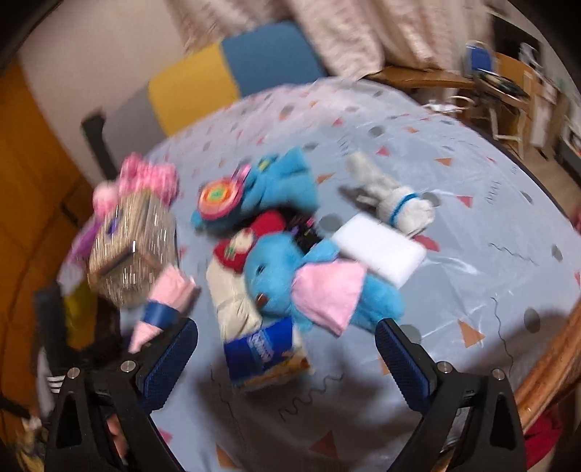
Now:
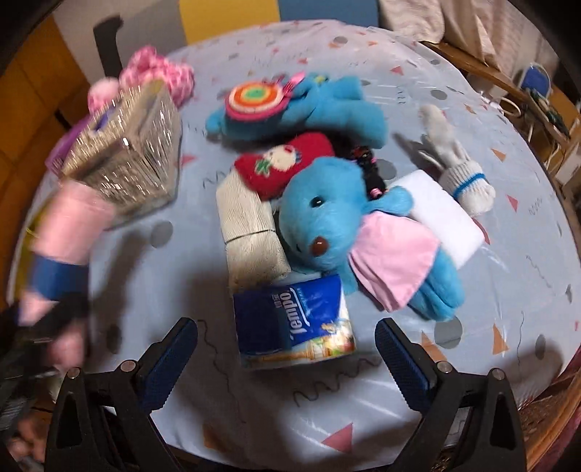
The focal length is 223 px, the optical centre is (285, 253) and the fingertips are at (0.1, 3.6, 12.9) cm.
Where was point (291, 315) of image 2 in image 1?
[260, 351]
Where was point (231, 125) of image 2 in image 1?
[206, 221]
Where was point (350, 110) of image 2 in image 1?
[288, 187]
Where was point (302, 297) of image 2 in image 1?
[267, 336]
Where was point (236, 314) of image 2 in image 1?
[226, 355]
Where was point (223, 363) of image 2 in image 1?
[225, 395]
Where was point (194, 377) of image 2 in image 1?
[207, 408]
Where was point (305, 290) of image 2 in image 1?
[268, 331]
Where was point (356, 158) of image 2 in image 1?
[296, 225]
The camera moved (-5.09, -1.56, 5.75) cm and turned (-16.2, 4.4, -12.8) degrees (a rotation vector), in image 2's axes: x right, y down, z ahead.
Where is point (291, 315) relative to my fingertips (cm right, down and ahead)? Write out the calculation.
Match in image 1: (260, 351)
Lens distortion: too large to triangulate
Depth ≈ 13.2 cm
Right of the camera = (x − centre x) × depth / focal length = (291 − 285) × 13.2 / 223 = 0.4 cm
Down from the camera = (y − centre y) × depth / focal length = (315 − 253) × 13.2 / 223 = 3.7 cm
From the fingertips = (right, down, depth) − fingertips = (0.4, 3.7, 13.2) − (0.1, 3.6, 12.9) = (0.3, 0.1, 0.3) cm
Would the fingertips close on that exact spot? yes
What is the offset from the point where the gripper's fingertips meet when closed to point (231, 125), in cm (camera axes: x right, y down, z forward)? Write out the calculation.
Match in image 1: (206, 221)
Lens distortion: too large to triangulate
Depth ≈ 19.9 cm
Right of the camera ≈ -5.6 cm
Down from the camera ≈ -13.2 cm
From the fingertips = (right, down, depth) − fingertips = (-5.6, -13.2, 19.9) − (0.1, 3.6, 12.9) = (-5.7, -16.8, 7.0) cm
Would the fingertips close on that exact spot? no
